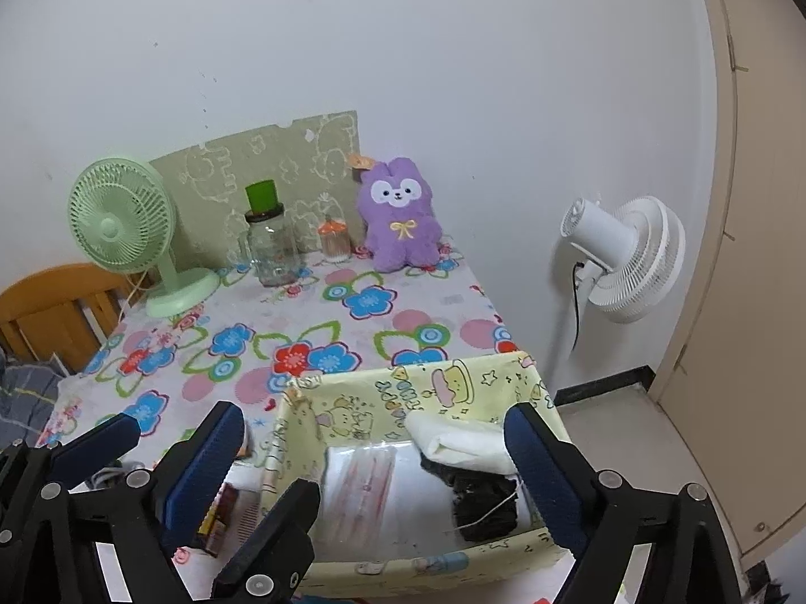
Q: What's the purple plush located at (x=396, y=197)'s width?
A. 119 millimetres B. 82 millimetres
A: A.
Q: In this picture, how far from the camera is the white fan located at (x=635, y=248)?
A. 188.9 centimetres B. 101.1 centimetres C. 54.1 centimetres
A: C.
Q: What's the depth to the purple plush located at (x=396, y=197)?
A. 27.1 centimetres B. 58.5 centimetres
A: B.
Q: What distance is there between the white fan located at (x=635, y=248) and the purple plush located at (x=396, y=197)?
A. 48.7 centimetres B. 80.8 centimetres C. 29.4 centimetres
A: A.
